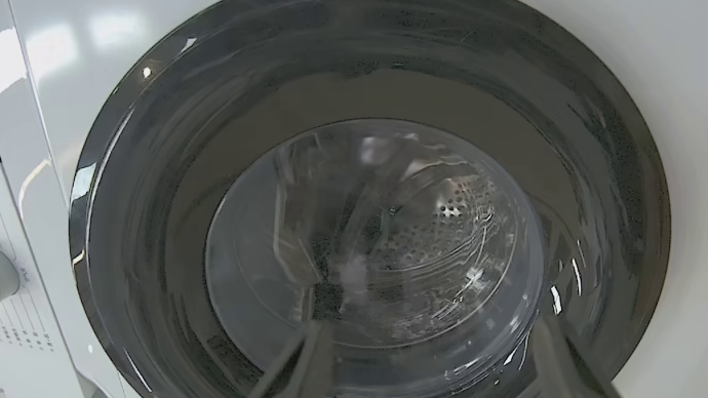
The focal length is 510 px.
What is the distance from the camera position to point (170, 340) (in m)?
0.471

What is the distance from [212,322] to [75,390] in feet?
0.591

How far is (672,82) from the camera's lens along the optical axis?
380 millimetres

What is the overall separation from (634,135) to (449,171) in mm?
147

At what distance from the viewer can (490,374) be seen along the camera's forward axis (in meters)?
0.488

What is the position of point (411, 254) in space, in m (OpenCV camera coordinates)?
(0.055, 0.053, 0.474)

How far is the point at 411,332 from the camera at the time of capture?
51.0cm

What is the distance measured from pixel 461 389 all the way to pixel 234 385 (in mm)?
233

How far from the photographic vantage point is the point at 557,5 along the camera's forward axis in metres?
0.365

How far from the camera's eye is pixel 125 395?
0.530 meters

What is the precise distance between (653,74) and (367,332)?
346mm

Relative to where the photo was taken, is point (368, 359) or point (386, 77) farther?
point (368, 359)

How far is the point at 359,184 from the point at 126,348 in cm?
25.3

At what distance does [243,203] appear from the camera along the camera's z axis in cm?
43.2

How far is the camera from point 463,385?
506 millimetres

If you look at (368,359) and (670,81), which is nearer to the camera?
(670,81)

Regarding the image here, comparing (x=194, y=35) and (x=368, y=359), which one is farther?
(x=368, y=359)

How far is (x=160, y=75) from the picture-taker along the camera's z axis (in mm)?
380

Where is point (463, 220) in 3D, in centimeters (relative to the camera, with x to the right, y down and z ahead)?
(9.9, 1.8, 45.1)

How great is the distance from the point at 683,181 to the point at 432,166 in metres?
0.216

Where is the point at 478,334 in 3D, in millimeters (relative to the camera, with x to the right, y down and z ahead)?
(126, 137, 490)
